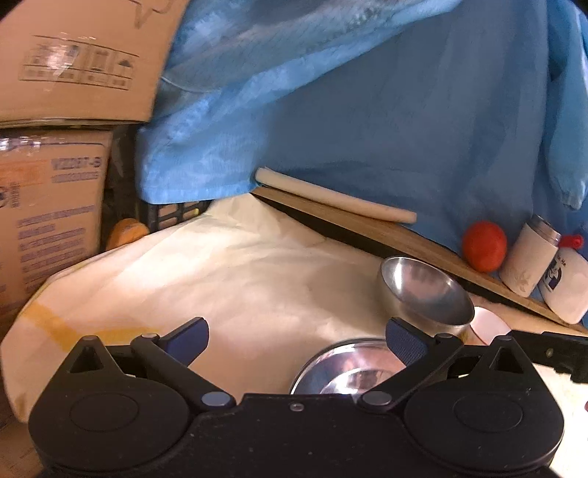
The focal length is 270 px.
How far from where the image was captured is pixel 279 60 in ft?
0.60

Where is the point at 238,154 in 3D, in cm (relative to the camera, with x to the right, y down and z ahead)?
(-7.5, -12.7, 33.2)

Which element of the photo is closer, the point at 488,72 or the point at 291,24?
the point at 291,24

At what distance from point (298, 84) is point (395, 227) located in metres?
0.23

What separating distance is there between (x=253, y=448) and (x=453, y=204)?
41.9 cm

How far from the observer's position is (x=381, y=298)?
0.905ft

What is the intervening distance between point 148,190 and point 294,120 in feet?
0.69

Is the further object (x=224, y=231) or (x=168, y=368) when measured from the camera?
(x=224, y=231)

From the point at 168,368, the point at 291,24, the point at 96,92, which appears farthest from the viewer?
the point at 291,24

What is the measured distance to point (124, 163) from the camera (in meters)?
0.24

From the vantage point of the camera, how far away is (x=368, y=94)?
1.060 feet

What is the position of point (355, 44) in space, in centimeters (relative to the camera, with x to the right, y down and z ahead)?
(6.2, -22.2, 22.6)

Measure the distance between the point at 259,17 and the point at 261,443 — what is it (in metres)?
0.29

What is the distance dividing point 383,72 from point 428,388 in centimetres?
38.6

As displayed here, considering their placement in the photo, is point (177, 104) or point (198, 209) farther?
point (198, 209)

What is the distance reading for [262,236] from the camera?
38.4 centimetres

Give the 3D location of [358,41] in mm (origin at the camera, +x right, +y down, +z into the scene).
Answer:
(65, -223, 222)

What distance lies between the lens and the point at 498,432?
3.7 cm

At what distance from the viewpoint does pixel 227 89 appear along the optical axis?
217mm

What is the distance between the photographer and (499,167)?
0.966 ft

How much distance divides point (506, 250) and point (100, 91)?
476mm

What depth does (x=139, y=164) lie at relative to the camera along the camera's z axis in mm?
231

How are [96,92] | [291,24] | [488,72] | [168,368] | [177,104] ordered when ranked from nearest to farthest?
[168,368] → [96,92] → [291,24] → [177,104] → [488,72]
